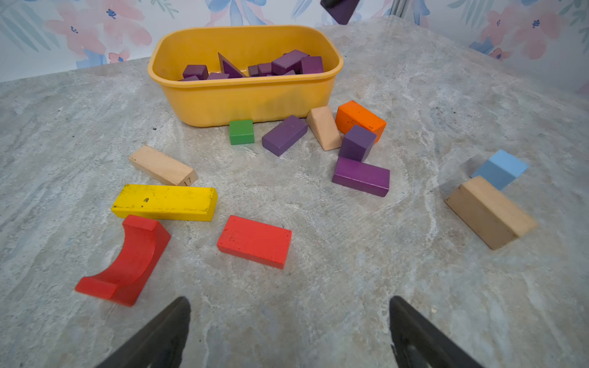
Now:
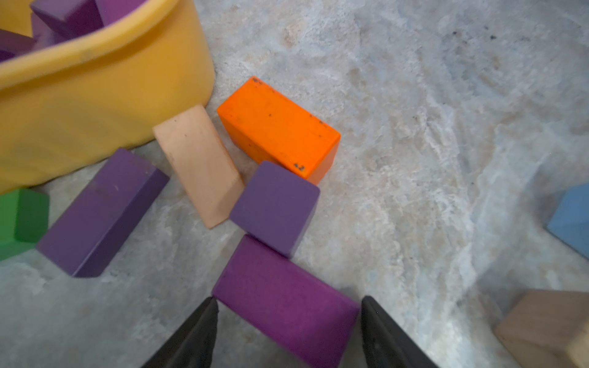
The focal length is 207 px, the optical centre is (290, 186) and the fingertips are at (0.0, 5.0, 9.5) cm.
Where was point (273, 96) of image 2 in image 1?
[360, 107]
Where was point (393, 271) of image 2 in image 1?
[404, 177]
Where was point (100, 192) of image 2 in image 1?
[286, 126]
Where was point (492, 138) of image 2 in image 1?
[450, 145]
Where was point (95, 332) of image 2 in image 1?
[279, 172]
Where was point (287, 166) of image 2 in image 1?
[365, 127]
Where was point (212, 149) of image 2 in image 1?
[331, 122]
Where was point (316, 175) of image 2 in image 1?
[377, 132]
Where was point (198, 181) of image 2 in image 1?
[325, 131]
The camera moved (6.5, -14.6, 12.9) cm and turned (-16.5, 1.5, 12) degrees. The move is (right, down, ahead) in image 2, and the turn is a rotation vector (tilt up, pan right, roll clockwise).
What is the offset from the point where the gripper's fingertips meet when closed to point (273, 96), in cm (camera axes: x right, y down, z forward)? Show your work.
In image 1: (360, 107)
Lens distortion: small, but non-square pixels can throw off triangulation
Depth by eye ≈ 10.7 cm
Right of the camera ≈ -0.9 cm
Down from the camera ≈ -4.4 cm
From the fingertips = (right, down, depth) - fingertips = (-0.9, -4.4, 10.7) - (0.0, 5.0, 9.5) = (-0.9, -9.4, 1.2) cm
Between the fingers? no
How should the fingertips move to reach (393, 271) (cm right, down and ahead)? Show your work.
In image 1: (404, 177)
Lens distortion: small
With the camera's turn undone = (404, 177) rotated by (16.5, -1.5, -12) degrees = (394, 91)
Parallax in y = 91 - 271 = -180 px
Pixels from centre = 91 - 186 = -95 px
Depth = (focal length · move down - pixels from centre · move ahead) / parallax = (207 · (-14.6) - (-95) · 12.9) / (-180) = (-3022.2 - (-1225.5)) / (-180) = -1796.7 / (-180) = 10.0 cm
Right of the camera ≈ 5.0 cm
Down from the camera ≈ 3.8 cm
From the fingertips = (right, down, depth) - fingertips = (5.0, 3.8, 10.0) - (0.0, 5.0, 9.5) = (5.0, -1.2, 0.5) cm
Between the fingers? maybe
